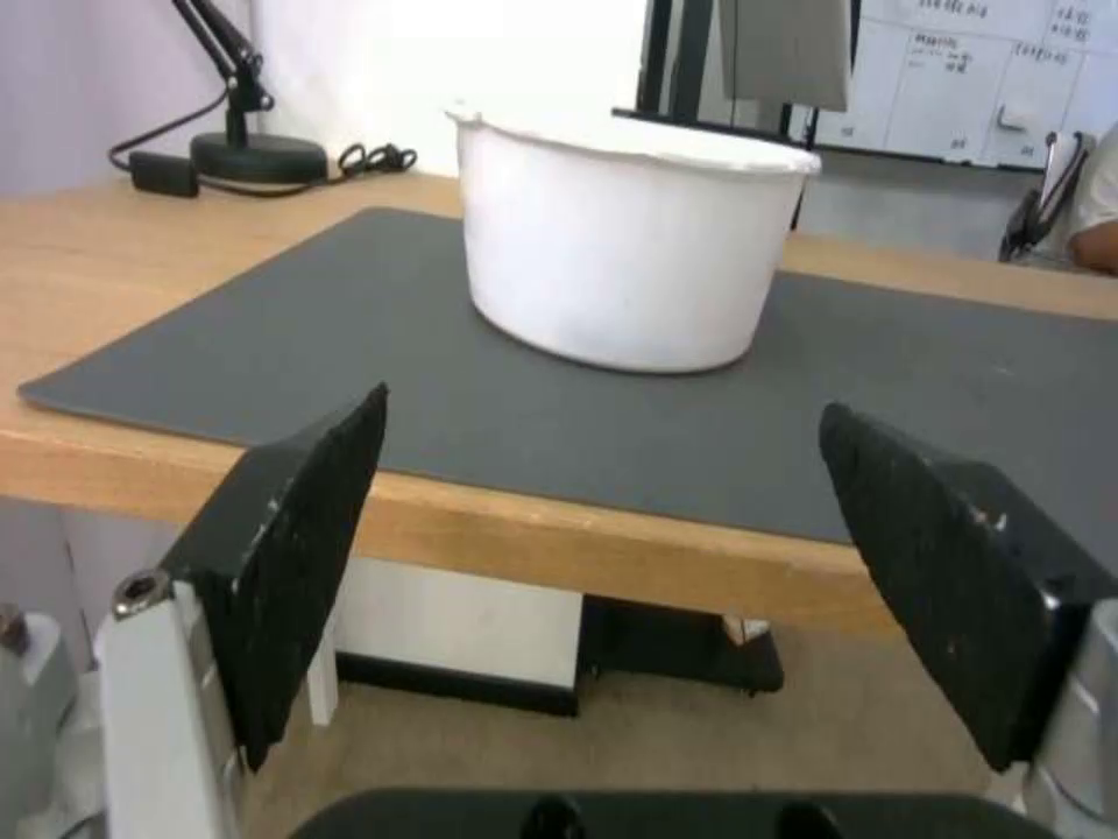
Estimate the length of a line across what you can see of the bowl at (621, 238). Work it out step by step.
Real size ≈ 18.4 cm
Opposite edges: (461, 201), (773, 274)
Size in pixels = √((773 − 461)² + (274 − 201)²) = 320 px
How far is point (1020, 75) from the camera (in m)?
2.495
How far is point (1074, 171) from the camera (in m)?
1.812
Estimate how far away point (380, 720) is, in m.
1.087
